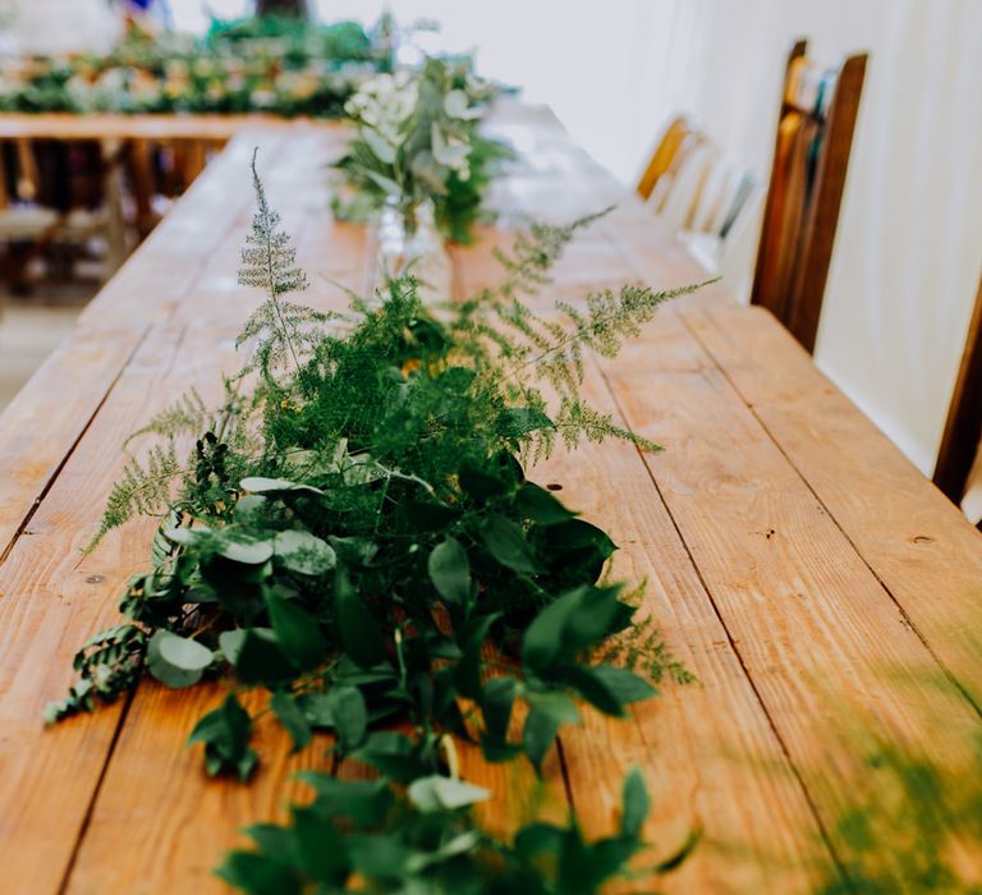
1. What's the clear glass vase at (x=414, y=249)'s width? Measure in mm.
The clear glass vase at (x=414, y=249): about 77 millimeters.
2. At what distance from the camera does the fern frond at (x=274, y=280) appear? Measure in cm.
It's about 115 centimeters away.
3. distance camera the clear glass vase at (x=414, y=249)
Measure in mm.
Estimated at 1812 millimeters.
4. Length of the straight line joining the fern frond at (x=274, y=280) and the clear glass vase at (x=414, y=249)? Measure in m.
Around 0.67 meters.
